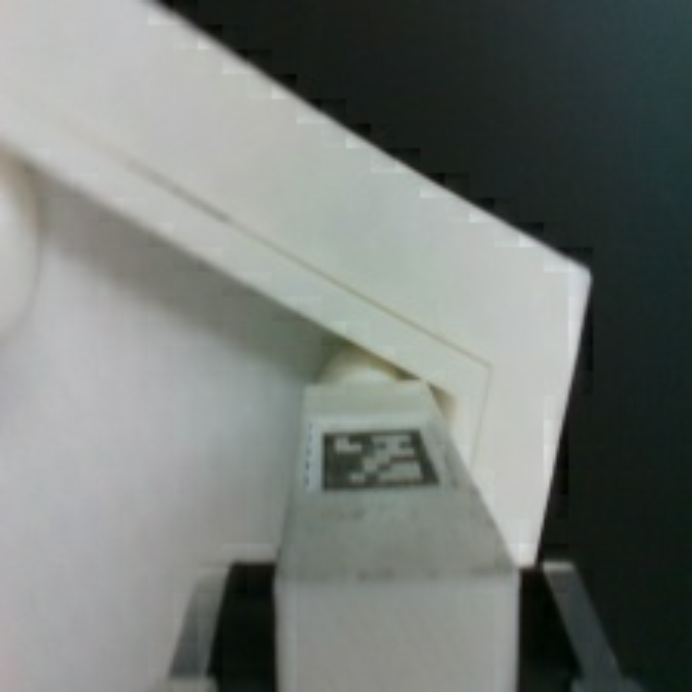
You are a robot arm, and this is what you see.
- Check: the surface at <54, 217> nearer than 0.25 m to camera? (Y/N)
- Y
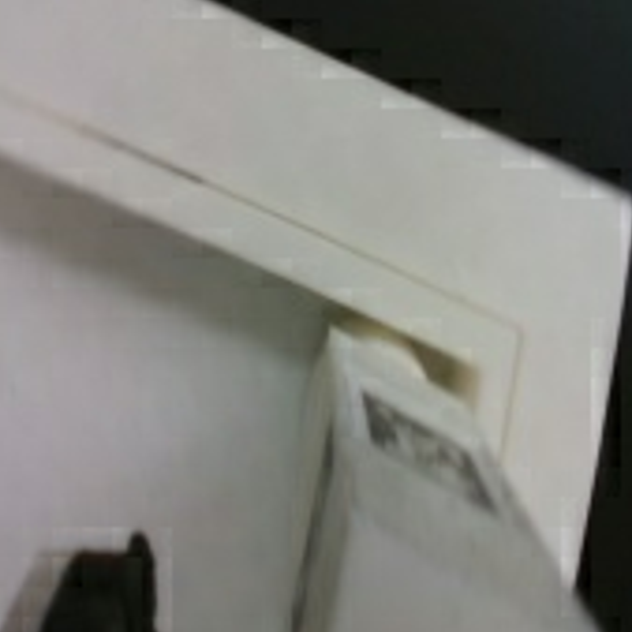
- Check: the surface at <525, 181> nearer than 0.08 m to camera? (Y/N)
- N
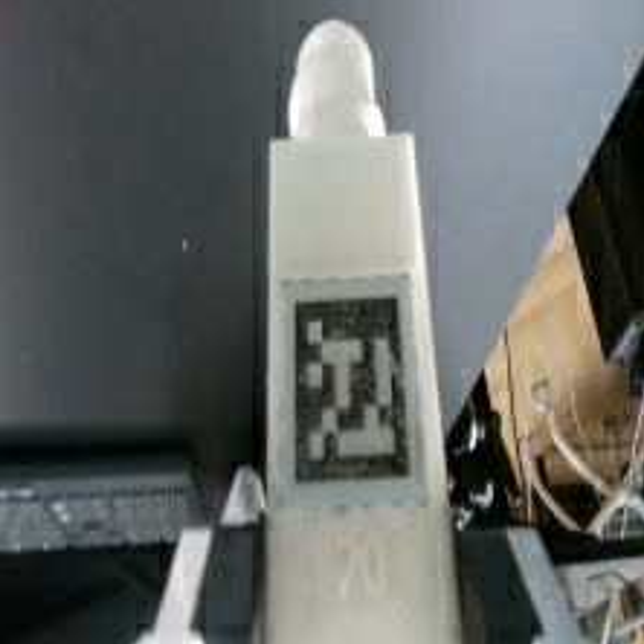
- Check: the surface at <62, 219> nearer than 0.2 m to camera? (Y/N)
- N
